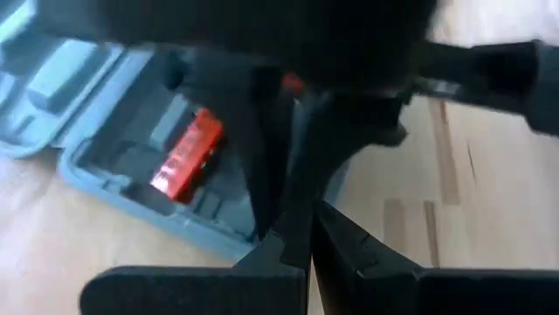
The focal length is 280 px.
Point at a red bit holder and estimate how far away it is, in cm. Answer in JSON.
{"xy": [173, 180], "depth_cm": 13.4}
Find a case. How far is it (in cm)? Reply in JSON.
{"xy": [88, 104], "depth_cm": 15.4}
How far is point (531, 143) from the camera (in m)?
0.161
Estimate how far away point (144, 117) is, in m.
0.157
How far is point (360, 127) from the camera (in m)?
0.099
